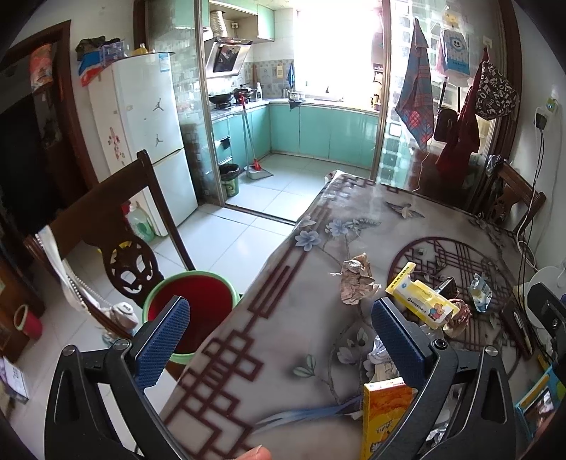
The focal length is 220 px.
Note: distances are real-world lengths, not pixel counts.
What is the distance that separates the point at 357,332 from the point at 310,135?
8.759ft

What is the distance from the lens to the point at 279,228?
1.687 metres

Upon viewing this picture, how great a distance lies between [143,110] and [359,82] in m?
2.580

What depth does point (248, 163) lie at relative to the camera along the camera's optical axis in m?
2.410

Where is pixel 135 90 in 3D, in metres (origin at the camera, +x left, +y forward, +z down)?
(0.939, 0.954, -0.930)

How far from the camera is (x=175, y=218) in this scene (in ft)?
5.621

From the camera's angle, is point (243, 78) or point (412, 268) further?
point (243, 78)

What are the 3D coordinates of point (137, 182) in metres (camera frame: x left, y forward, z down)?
(0.384, 0.489, -0.137)

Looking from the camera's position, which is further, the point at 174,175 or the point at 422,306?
the point at 174,175

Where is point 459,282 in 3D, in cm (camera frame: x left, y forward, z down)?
(-41.9, 36.4, 11.6)

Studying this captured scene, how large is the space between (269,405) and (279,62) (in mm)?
3564

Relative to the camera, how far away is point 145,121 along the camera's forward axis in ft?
3.769

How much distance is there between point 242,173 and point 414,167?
1874 millimetres

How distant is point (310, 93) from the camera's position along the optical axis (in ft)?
8.466

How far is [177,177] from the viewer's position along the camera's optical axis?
160.1cm

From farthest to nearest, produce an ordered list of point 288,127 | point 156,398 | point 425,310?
point 288,127
point 156,398
point 425,310

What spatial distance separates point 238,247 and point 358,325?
1.296m

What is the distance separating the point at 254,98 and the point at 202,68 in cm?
145.4

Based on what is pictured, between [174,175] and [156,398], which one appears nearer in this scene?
[156,398]

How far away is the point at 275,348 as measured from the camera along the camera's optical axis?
12.01 inches

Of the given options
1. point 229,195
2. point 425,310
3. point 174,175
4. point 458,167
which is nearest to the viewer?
point 425,310

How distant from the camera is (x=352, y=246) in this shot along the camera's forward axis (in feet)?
1.548

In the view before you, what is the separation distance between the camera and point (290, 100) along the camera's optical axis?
238.2 centimetres
